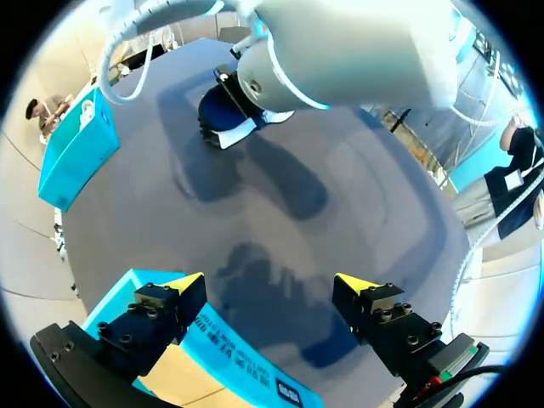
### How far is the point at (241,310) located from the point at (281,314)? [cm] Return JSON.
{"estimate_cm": 6.6}

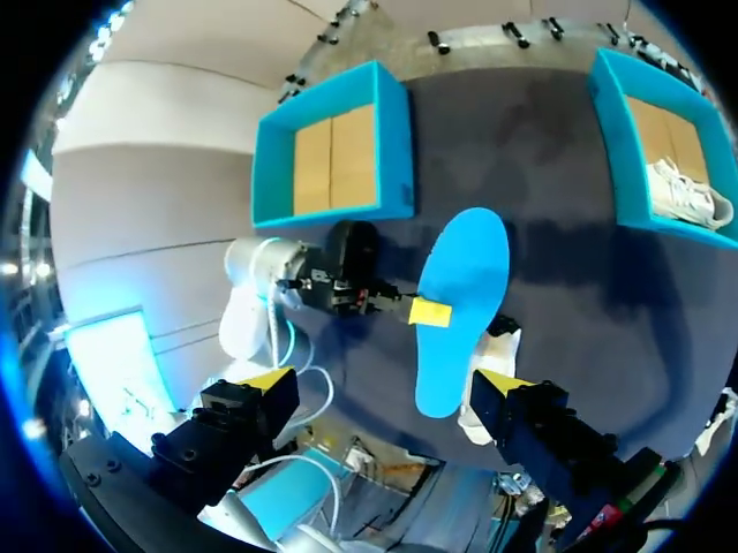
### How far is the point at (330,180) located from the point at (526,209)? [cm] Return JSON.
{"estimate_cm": 45.0}

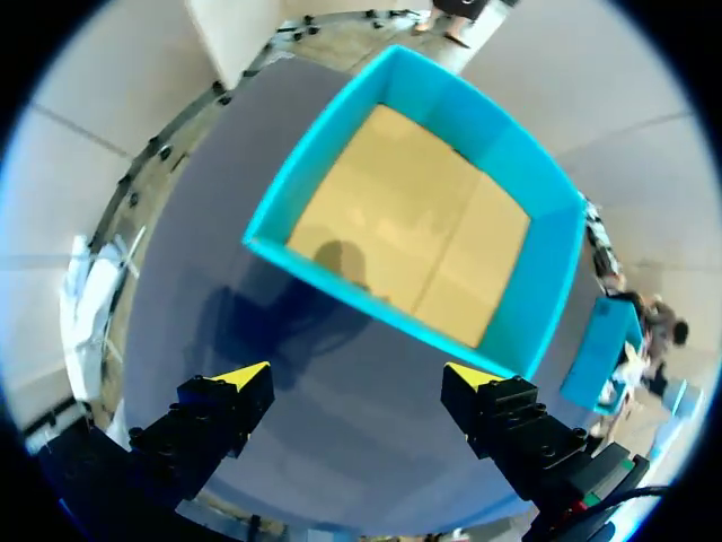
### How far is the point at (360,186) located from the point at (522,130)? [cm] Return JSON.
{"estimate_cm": 25.0}

